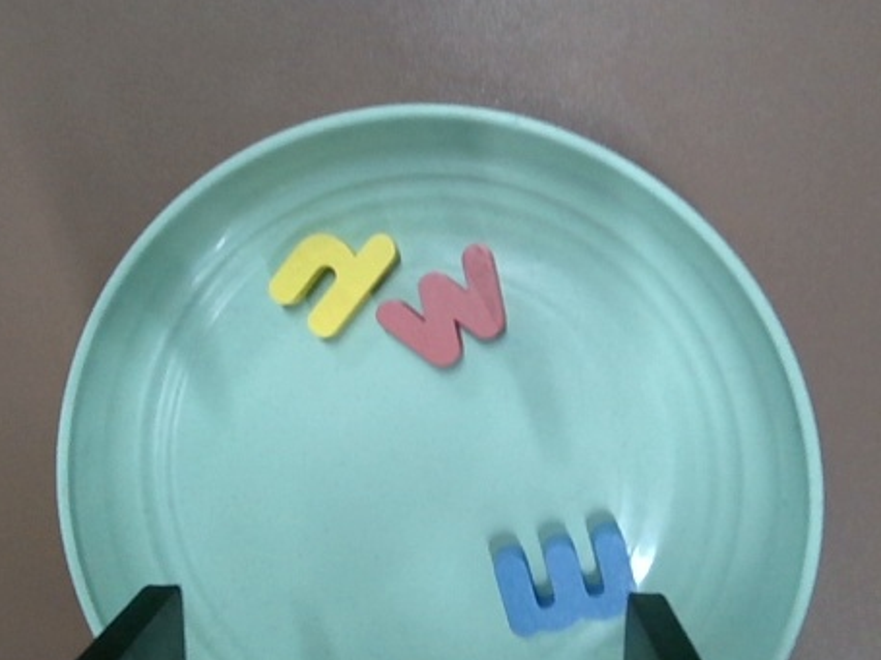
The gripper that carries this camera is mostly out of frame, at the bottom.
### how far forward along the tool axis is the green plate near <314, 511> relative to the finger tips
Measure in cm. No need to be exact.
6

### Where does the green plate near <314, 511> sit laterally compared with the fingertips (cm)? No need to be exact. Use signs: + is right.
-3

